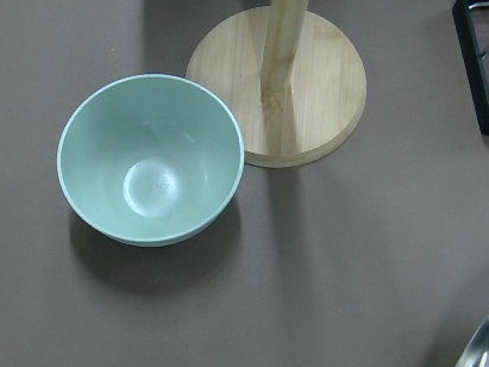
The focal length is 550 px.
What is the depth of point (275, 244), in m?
0.43
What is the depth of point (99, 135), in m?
0.42
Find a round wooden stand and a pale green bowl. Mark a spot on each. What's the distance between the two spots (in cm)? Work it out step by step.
Round wooden stand: pixel (282, 66), depth ≈ 41.9 cm
Pale green bowl: pixel (150, 157), depth ≈ 44.1 cm
Gap across the image ≈ 12.1 cm
Depth gap = 44.1 − 41.9 = 2.2 cm
Total distance = √(gap across the image² + depth gap²) = √(12.1² + 2.2²) = 12.3 cm
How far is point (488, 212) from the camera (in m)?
0.42
